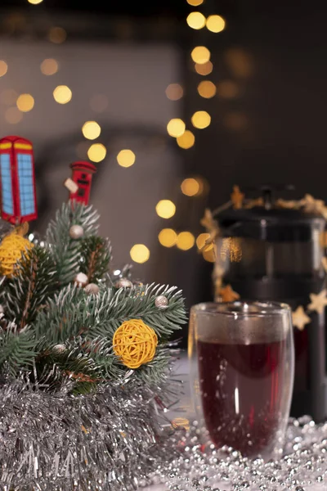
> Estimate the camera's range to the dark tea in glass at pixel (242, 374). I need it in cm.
About 84.1 cm
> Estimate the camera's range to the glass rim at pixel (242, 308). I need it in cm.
About 87.9 cm
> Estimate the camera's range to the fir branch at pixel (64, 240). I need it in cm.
About 83.1 cm
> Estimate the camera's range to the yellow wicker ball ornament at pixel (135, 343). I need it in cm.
About 71.6 cm
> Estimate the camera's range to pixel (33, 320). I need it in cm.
About 78.8 cm
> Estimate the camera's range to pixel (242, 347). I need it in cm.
About 83.7 cm
